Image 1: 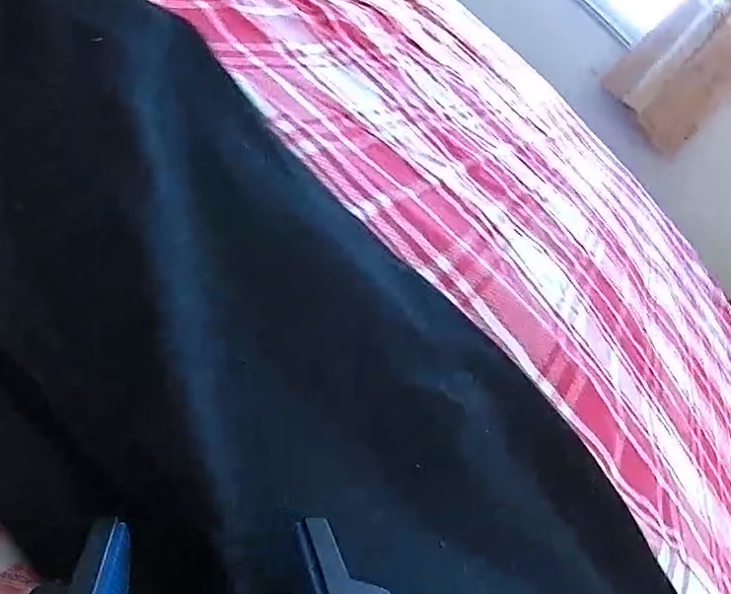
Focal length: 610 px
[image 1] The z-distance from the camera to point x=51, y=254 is 14.0 cm.
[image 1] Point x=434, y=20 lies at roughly 86.9 cm from the camera.
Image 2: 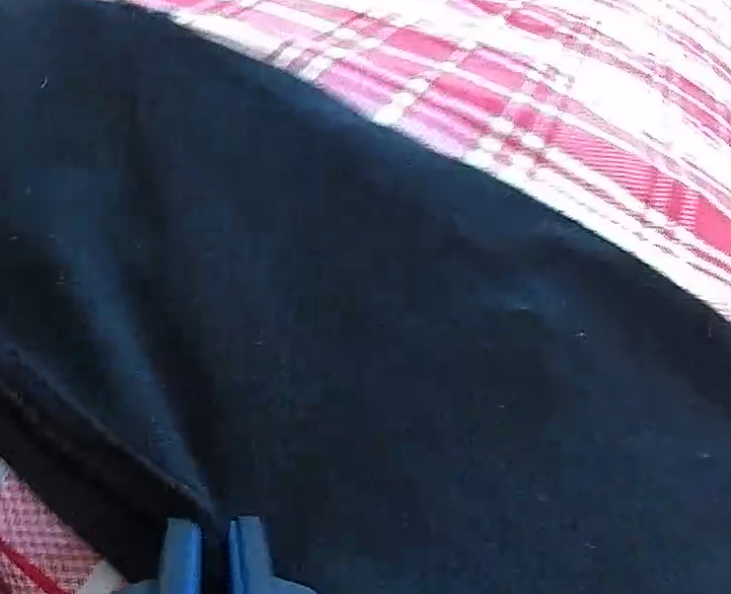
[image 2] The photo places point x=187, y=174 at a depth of 16.8 cm.
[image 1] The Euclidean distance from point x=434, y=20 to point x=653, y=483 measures 77.9 cm.
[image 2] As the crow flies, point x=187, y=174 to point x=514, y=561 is 13.3 cm.
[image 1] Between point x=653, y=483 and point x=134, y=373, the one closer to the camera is point x=134, y=373.
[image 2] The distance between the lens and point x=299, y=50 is 25.5 cm.
